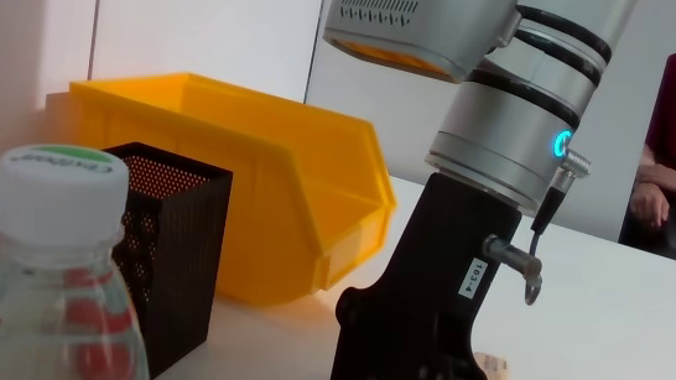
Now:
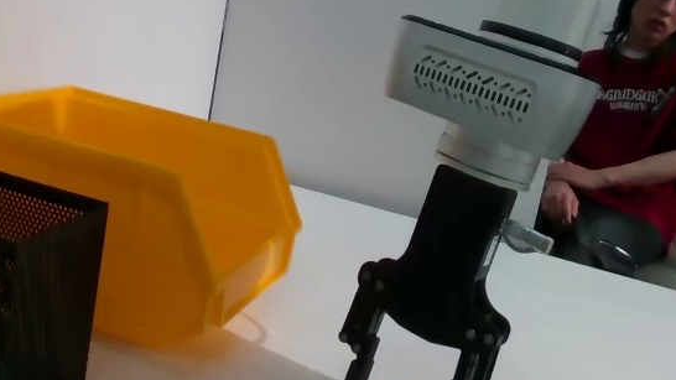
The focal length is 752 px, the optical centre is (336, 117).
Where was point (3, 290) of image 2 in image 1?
[149, 239]
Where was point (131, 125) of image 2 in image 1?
[241, 108]
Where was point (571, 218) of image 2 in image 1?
[661, 221]
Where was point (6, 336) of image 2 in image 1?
[150, 280]
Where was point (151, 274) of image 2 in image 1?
[264, 239]
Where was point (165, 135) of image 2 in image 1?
[271, 118]
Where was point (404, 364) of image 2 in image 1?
[495, 337]
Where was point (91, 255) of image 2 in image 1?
[217, 216]
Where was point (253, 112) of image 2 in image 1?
[345, 102]
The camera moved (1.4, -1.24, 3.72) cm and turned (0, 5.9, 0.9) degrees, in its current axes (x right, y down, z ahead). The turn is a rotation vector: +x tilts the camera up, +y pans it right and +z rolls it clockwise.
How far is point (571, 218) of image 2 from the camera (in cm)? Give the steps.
Match in image 1: (661, 221)
Lens distortion: small
With the camera's turn undone = (661, 221) rotated by (0, -5.9, -0.9) degrees = (574, 213)
Shift in y = 213 - 218 = -5 px, too small to triangulate
Depth ~ 211.1 cm
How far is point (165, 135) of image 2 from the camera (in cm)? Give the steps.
Match in image 1: (271, 118)
Lens distortion: small
With the camera's turn undone = (271, 118) rotated by (0, -5.9, -0.9) degrees = (192, 120)
Shift in x = 192 - 165 = 27 px
Pixels from centre = 192 - 336 = -144 px
Depth = (focal length * move right - pixels from centre * move ahead) / shift = (752 * 1.4 - (-144) * 3.72) / 27 = (1052.8 - (-535.68)) / 27 = 1588.48 / 27 = 58.8 cm
